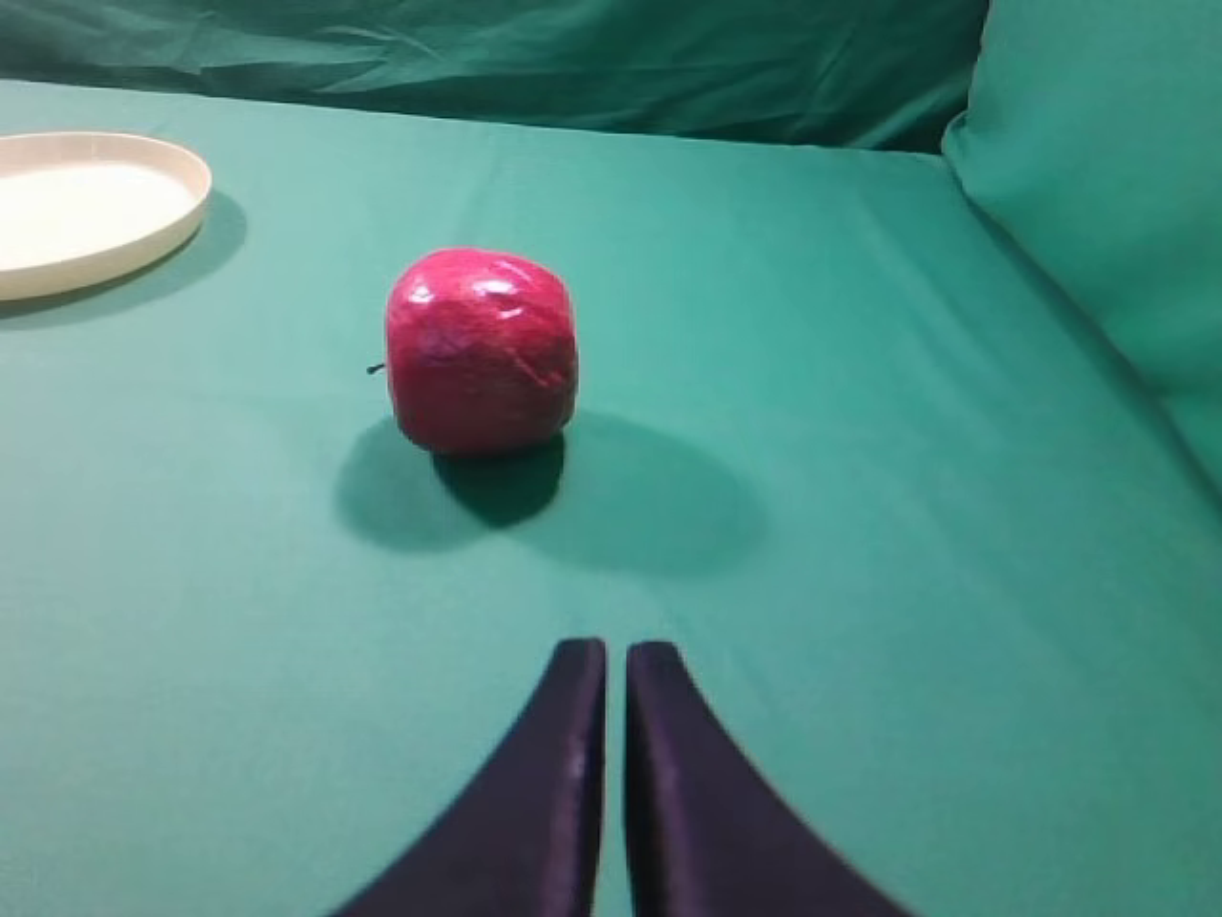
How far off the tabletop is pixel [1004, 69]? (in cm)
7.8
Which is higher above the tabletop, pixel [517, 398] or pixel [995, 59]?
pixel [995, 59]
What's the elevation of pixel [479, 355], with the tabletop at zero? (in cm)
5.9
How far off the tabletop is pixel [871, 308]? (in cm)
0.0
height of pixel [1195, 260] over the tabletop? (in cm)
6.5
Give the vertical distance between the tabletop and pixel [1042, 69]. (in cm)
9.2
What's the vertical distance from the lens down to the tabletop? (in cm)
23.6
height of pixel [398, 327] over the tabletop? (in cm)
6.3
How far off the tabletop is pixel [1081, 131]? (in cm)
7.8
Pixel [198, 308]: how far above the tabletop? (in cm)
0.0
